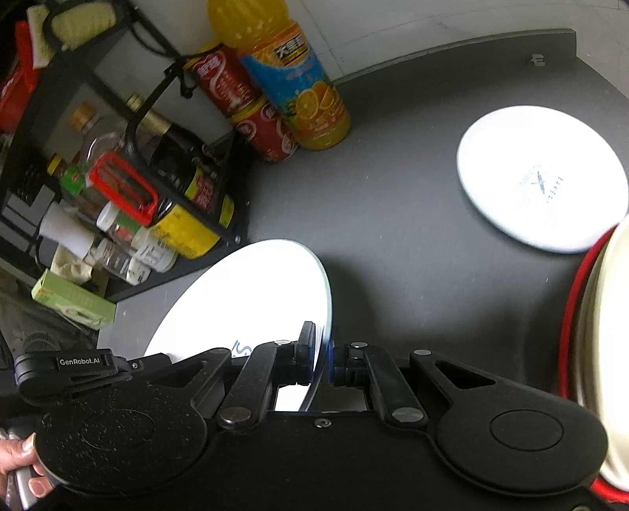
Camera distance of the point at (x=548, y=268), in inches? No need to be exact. 7 in
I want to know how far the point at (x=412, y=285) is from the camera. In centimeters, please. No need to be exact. 23 cm
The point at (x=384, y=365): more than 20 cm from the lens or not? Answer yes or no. no
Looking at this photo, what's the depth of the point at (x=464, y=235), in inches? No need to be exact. 9 in
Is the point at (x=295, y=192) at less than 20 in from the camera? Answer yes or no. yes
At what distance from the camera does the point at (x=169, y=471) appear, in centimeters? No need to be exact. 3 cm
